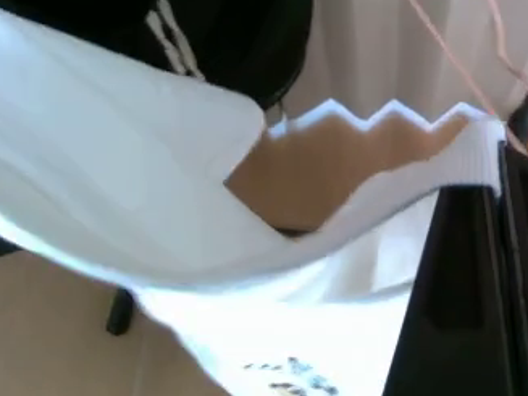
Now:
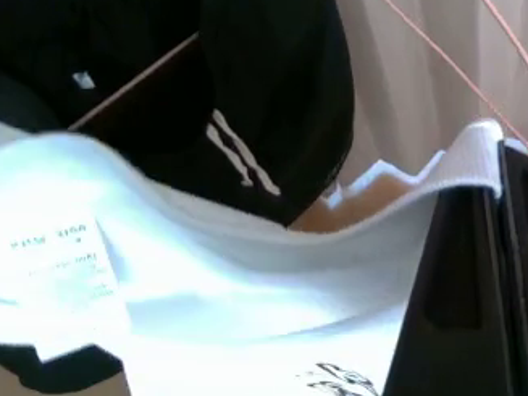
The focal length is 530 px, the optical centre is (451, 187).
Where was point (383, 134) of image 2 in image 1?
[339, 74]
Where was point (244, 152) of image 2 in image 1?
[185, 51]
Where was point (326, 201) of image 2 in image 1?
[269, 129]
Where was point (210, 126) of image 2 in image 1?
[152, 13]
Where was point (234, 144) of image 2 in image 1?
[176, 39]
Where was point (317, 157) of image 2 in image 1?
[262, 75]
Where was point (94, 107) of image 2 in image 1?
out of view
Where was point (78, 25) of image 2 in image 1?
out of view
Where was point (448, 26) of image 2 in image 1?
out of view
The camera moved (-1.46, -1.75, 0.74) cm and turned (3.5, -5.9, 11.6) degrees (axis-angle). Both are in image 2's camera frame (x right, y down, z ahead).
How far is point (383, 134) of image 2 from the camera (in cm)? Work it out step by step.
In image 1: (339, 74)
Lens distortion: small
With the camera's turn undone = (339, 74) rotated by (-3.5, 5.9, -11.6) degrees = (379, 128)
Parallax in y = 128 - 134 = -6 px, too small to triangulate
Depth ~ 135.3 cm
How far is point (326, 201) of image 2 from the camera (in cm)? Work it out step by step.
In image 1: (269, 129)
Lens distortion: small
With the camera's turn undone = (269, 129) rotated by (-3.5, 5.9, -11.6) degrees = (324, 194)
Parallax in y = 194 - 201 = -7 px, too small to triangulate
Depth ~ 150.8 cm
